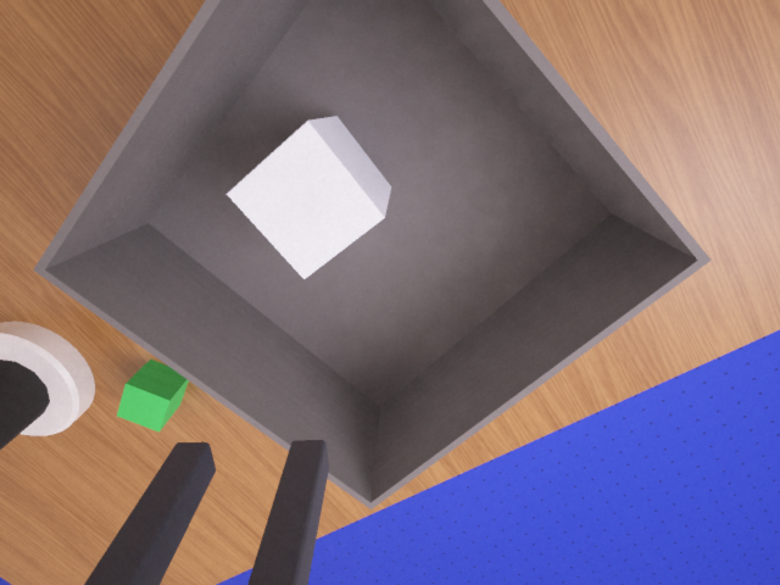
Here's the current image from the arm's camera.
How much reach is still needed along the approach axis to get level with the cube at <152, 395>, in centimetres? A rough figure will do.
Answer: 18
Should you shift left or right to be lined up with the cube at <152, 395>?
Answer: left
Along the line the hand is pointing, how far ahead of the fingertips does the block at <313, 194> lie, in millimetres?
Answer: 126
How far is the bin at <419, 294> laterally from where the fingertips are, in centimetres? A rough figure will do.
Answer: right 4
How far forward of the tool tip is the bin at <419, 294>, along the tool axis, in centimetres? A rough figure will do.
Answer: 20
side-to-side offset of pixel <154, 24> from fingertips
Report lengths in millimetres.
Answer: left 104
